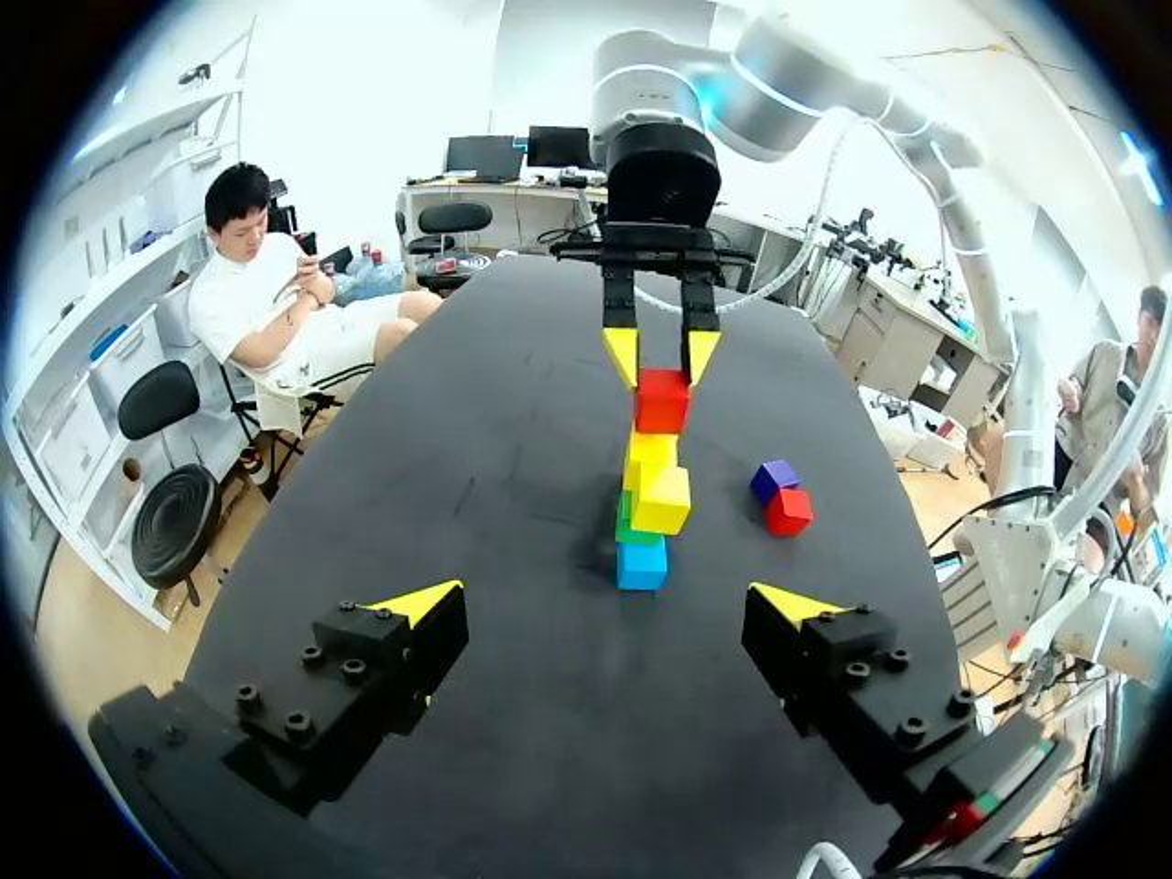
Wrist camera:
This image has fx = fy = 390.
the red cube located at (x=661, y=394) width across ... 3.1 cm
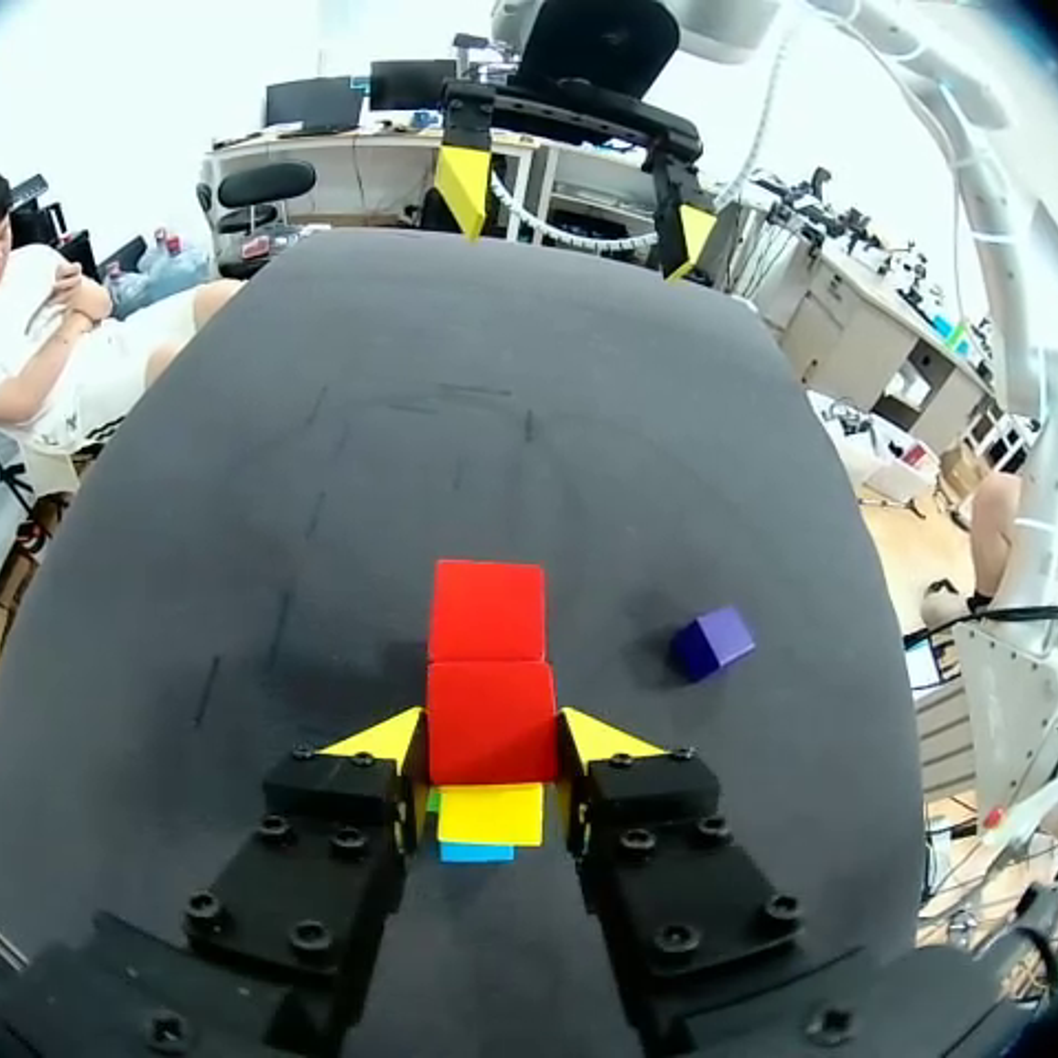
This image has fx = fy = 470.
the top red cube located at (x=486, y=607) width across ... 3.0 cm
